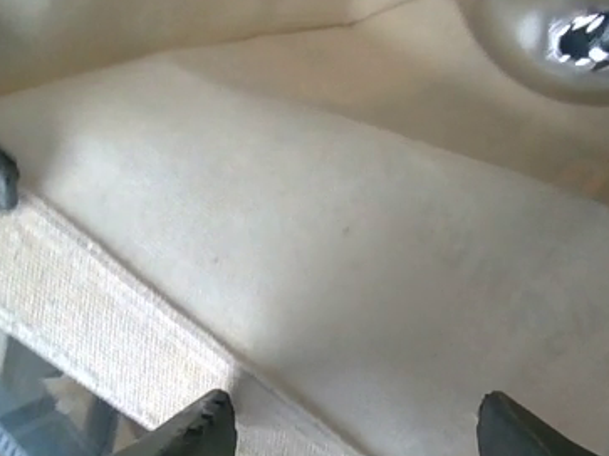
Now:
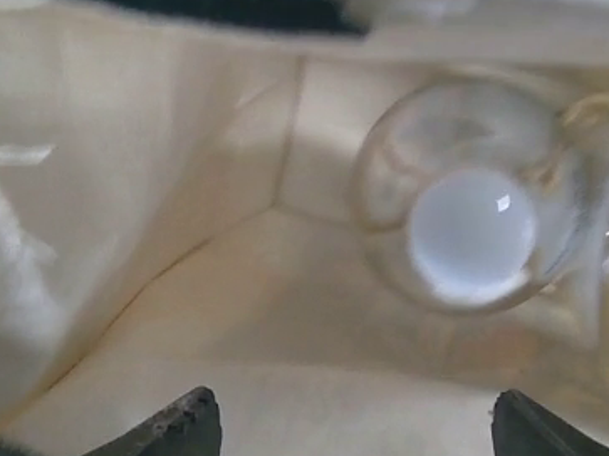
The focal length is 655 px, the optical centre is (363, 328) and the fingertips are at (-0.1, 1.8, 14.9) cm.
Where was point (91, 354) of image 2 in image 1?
[122, 63]
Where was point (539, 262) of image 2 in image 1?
out of view
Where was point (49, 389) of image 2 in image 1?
[50, 81]
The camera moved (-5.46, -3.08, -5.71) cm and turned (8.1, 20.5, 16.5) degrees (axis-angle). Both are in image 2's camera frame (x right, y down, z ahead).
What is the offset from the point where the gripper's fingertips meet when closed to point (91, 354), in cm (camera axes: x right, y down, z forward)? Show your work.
In image 1: (122, 63)
Lens distortion: small
With the camera's turn undone = (122, 63) rotated by (-8.1, -20.5, -16.5) degrees = (-251, 245)
Disparity in x = -251 - 91 = -342 px
Pixels from centre = -251 - 363 = -614 px
Depth = (focal length × move right - pixels from centre × move ahead) / disparity = (655 × (-5.46) - (-614) × (-5.71)) / (-342) = (-3576.3 - 3505.94) / (-342) = -7082.24 / (-342) = 20.7 cm
Right of the camera = (x - centre x) × depth / focal length = (91 - 363) × 20.7 / 655 = -8.6 cm
Down from the camera = (y - centre y) × depth / focal length = (354 - 328) × 20.7 / 655 = 0.8 cm
Offset = (right, down, depth) - fingertips = (-8.6, 0.8, 20.7) - (-0.1, 1.8, 14.9) = (-8.5, -1.0, 5.8) cm
If I closed now, would that point be between the fingertips? no
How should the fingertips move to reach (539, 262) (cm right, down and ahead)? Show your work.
In image 1: out of view, so can't triangulate
Depth ≈ 19.2 cm
Right of the camera = (x - centre x) × depth / focal length = (539 - 363) × 19.2 / 655 = 5.2 cm
Down from the camera = (y - centre y) × depth / focal length = (262 - 328) × 19.2 / 655 = -1.9 cm
Offset = (right, down, depth) - fingertips = (5.2, -1.9, 19.2) - (-0.1, 1.8, 14.9) = (5.3, -3.7, 4.3) cm
If I closed now, would that point be between the fingertips? no
